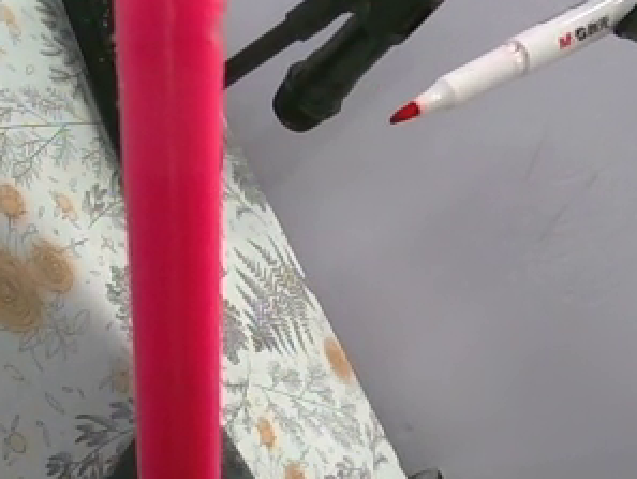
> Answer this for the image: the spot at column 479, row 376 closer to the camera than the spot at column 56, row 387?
no
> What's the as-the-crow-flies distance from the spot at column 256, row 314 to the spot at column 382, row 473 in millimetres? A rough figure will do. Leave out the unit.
173
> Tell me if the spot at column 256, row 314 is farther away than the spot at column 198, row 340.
yes
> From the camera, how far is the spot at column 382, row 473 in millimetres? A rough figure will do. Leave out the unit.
662
